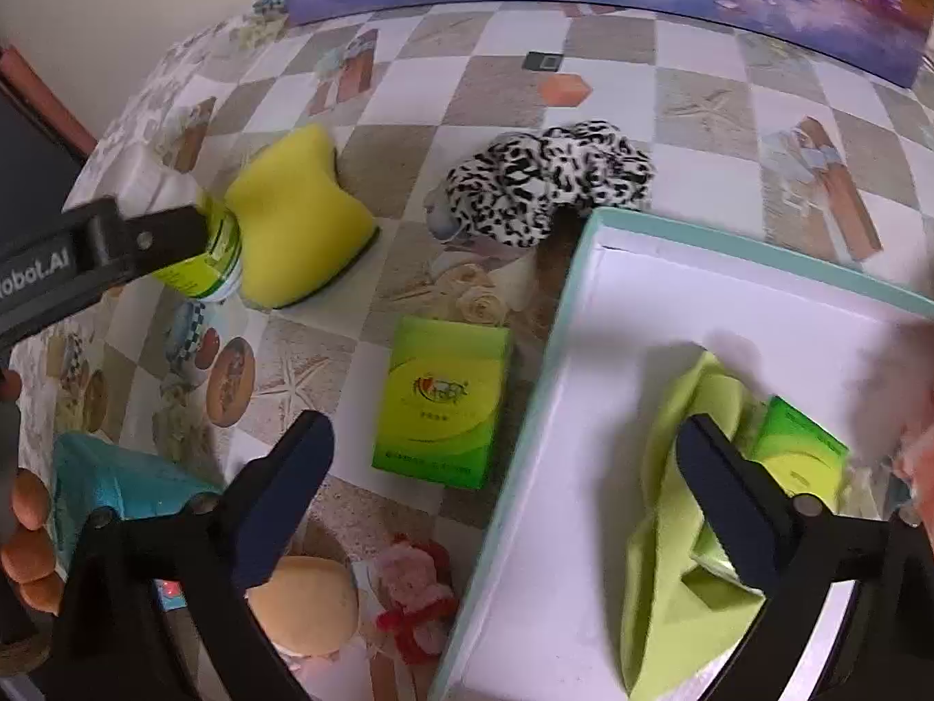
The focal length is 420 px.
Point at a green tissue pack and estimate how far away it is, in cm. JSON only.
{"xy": [442, 399], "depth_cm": 15.3}
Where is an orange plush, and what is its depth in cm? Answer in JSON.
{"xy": [308, 605], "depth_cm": 12.5}
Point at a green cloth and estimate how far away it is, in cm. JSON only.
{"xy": [672, 564], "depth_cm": 10.9}
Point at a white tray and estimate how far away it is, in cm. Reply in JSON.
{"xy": [576, 289], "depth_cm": 15.5}
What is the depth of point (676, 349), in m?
0.16
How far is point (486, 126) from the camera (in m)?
0.23
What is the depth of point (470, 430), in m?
0.15
